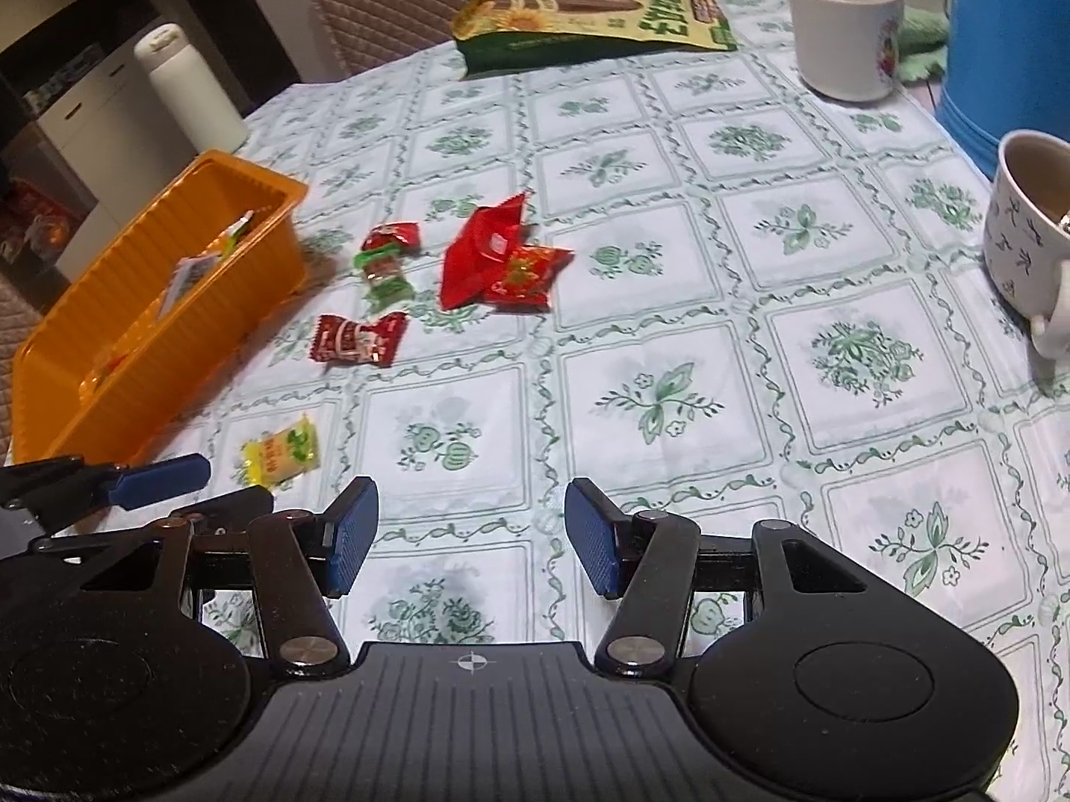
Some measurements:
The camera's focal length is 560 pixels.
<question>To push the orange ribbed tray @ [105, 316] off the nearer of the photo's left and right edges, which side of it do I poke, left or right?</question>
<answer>right</answer>
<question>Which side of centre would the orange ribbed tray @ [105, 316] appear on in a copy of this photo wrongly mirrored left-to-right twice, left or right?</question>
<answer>left</answer>
